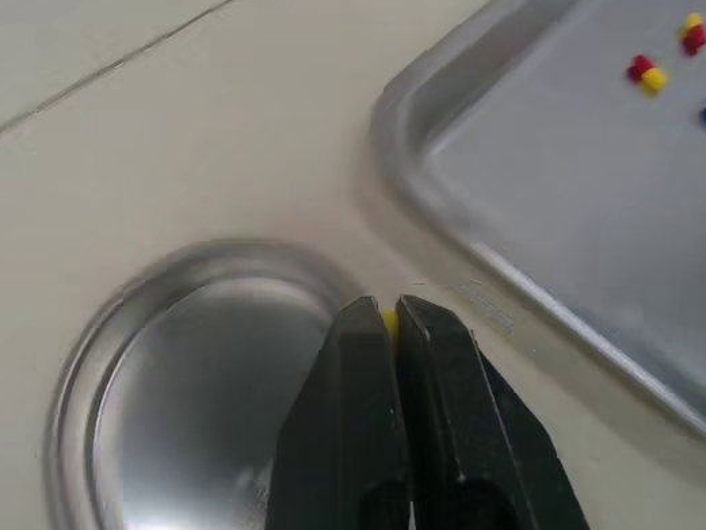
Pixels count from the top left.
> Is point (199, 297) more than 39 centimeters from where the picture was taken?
no
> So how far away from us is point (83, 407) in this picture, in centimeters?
16.9 centimeters
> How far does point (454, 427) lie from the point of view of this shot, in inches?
2.5 inches
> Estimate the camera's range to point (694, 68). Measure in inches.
10.7 inches
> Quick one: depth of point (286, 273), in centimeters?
19.6 centimeters
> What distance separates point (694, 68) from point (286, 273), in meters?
0.234 meters
